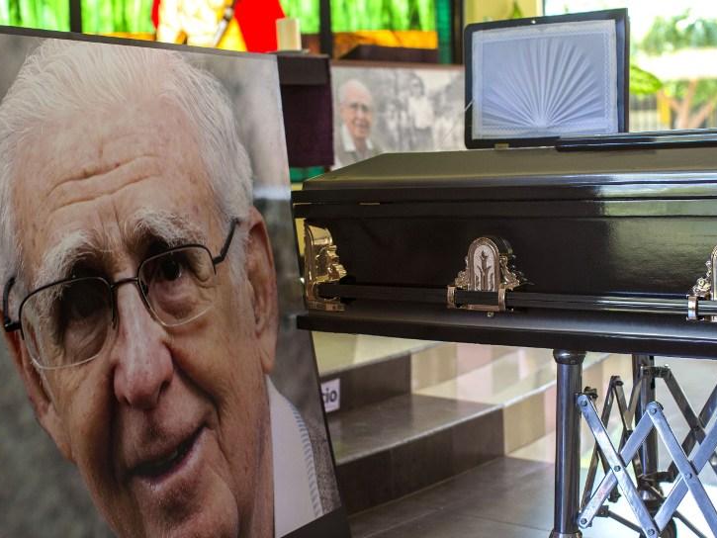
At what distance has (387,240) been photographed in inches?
89.0

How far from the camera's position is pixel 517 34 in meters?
2.43

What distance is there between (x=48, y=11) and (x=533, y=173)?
3.28 m

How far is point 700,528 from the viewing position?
292cm

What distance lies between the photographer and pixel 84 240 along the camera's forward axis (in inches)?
75.7

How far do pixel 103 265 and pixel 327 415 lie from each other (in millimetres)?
1588

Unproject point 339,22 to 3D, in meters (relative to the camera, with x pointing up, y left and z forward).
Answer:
(1.32, 0.10, 5.86)

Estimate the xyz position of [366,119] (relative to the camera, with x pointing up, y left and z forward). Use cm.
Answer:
(76, -4, 560)

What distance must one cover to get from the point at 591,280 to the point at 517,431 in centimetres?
193

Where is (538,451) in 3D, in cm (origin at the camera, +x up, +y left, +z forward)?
(-63, -63, 382)

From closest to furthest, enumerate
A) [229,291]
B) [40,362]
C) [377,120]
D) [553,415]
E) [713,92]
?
[40,362] → [229,291] → [553,415] → [377,120] → [713,92]

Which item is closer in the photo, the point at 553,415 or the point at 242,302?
the point at 242,302

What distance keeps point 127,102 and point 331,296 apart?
0.61 m

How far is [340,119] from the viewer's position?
17.9ft

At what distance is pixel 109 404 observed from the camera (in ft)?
6.37

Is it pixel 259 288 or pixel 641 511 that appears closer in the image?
pixel 641 511

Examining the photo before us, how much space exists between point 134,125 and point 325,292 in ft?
1.86

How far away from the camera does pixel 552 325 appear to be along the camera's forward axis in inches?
79.5

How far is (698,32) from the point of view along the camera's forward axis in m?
7.72

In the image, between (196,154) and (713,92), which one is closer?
(196,154)

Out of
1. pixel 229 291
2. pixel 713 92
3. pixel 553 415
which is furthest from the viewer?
pixel 713 92

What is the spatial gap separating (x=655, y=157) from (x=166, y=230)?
0.90 meters

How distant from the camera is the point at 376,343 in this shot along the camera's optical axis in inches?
159
